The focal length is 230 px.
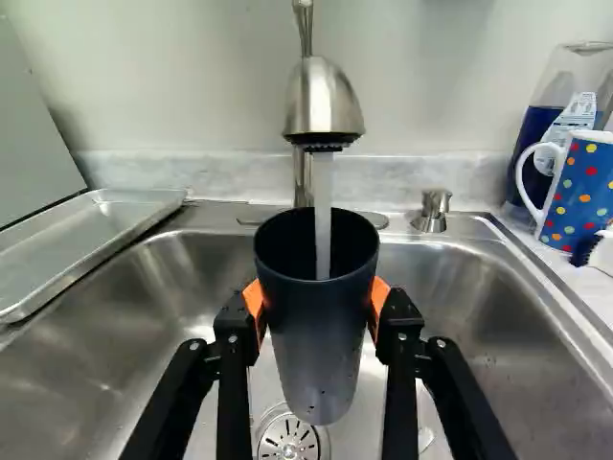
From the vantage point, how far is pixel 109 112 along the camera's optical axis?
449 millimetres

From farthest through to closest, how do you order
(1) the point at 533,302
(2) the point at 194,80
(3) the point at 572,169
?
(2) the point at 194,80 → (3) the point at 572,169 → (1) the point at 533,302

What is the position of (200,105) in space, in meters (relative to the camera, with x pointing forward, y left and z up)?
(0.423, 0.214, 0.251)

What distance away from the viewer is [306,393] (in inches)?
6.15

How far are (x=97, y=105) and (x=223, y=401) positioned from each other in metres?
0.627

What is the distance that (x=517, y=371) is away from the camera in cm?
25.6

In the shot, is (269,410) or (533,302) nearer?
(533,302)

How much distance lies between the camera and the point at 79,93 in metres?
0.434

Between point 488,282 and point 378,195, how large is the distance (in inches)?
8.95

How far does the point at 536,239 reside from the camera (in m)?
0.335

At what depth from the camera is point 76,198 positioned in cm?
45.1

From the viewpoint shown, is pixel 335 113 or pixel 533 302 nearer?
pixel 335 113

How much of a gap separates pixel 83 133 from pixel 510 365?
0.850 meters

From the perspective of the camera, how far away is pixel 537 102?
357 mm

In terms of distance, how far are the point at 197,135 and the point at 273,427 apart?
1.730 feet

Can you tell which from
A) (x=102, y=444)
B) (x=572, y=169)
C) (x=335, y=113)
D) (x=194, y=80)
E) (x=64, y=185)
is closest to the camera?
(x=335, y=113)

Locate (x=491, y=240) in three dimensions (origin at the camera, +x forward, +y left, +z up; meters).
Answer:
(0.343, -0.265, 0.001)

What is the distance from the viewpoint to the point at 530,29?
0.310 m

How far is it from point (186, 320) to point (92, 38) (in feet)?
1.743

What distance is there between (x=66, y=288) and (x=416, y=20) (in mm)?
588

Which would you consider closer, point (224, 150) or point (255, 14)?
point (255, 14)

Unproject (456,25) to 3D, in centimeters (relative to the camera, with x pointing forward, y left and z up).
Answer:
(32.1, -20.3, 31.2)

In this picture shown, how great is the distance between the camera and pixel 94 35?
378 mm
